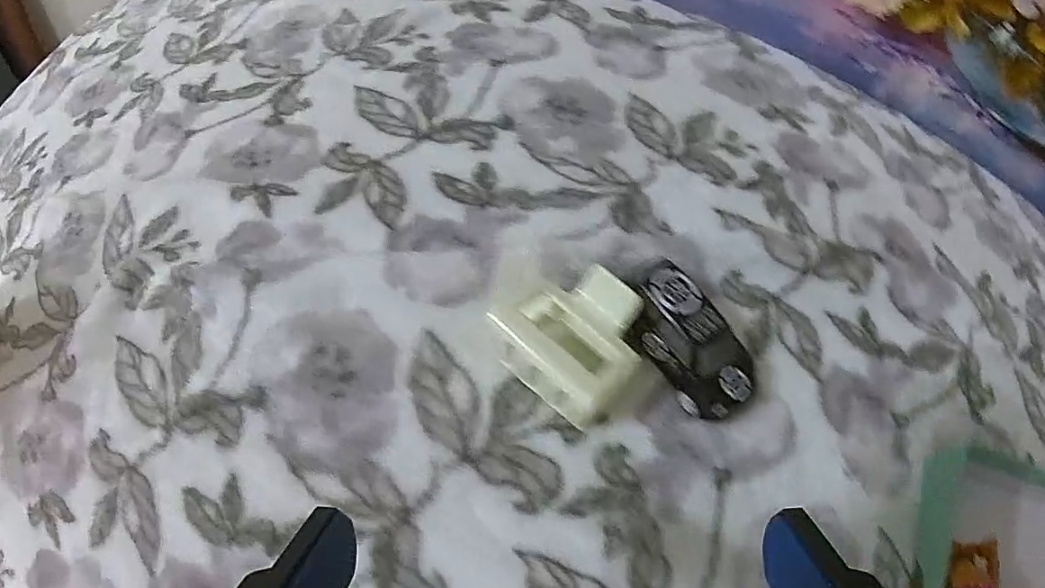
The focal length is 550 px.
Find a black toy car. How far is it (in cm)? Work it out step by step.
Location: (680, 331)
Edge pixels: (635, 280), (739, 407)
Size in pixels = √((739 − 635)² + (407 − 280)²) = 164 px
Actual size ≈ 6.6 cm
Depth = focal length × actual size / size in pixels = 550 × 6.6 / 164 = 22.1 cm
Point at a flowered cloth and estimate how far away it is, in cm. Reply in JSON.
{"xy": [200, 286], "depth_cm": 22.1}
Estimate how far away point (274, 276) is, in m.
0.227
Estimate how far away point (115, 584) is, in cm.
16.6
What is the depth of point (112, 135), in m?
0.258
